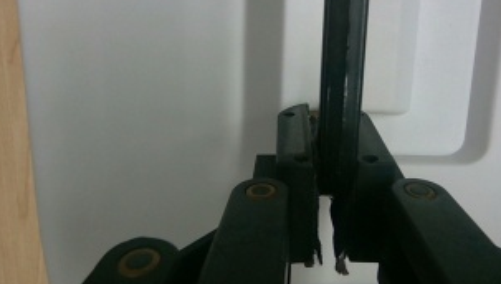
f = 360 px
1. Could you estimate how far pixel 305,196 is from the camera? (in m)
About 0.081 m from the camera.
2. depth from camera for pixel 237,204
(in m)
Its depth is about 0.073 m.
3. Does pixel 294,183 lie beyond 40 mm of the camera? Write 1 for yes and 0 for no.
1
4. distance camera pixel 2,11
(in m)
Looks like 0.254 m.
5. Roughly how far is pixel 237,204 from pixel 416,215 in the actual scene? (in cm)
The distance is about 3.5 cm.
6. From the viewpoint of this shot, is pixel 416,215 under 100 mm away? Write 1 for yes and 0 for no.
1
